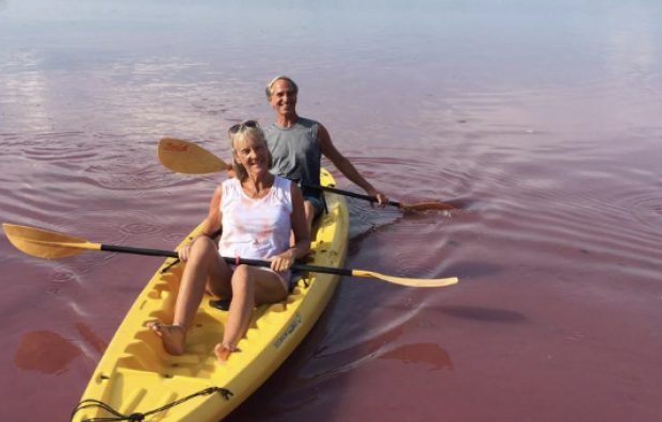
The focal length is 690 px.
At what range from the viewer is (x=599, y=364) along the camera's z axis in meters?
4.72

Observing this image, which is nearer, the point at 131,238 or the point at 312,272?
the point at 312,272

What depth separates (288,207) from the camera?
4565 mm

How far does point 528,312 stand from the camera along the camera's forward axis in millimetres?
5392

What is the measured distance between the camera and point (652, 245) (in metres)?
6.48

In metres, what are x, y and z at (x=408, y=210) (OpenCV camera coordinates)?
(0.83, 0.00, 7.40)

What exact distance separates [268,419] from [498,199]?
4489 millimetres

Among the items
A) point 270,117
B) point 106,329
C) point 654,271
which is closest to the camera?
point 106,329

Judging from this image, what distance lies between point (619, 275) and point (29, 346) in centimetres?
476

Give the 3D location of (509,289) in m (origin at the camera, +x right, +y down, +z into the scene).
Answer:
(1.47, 0.65, 5.74)

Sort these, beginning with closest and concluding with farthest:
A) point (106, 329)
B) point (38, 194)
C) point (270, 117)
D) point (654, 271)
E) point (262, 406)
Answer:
point (262, 406) → point (106, 329) → point (654, 271) → point (38, 194) → point (270, 117)

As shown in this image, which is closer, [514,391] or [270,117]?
[514,391]

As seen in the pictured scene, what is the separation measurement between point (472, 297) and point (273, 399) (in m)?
2.12

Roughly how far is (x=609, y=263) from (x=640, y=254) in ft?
1.23

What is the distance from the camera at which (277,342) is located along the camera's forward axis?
406 cm

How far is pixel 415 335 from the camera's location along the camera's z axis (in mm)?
5030

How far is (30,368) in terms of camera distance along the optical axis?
4.39 m

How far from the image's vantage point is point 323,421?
13.3 ft

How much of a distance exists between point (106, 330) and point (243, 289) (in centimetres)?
136

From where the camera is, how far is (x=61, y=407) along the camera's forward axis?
158 inches

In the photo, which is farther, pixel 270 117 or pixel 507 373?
pixel 270 117

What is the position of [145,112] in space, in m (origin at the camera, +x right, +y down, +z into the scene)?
(-3.06, -1.62, 11.21)

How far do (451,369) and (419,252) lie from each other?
1975 millimetres
